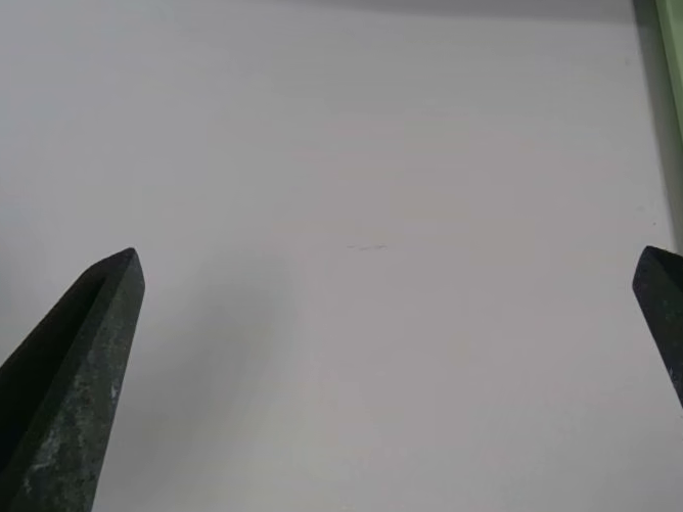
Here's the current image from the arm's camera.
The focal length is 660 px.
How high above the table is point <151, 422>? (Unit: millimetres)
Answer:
~0 mm
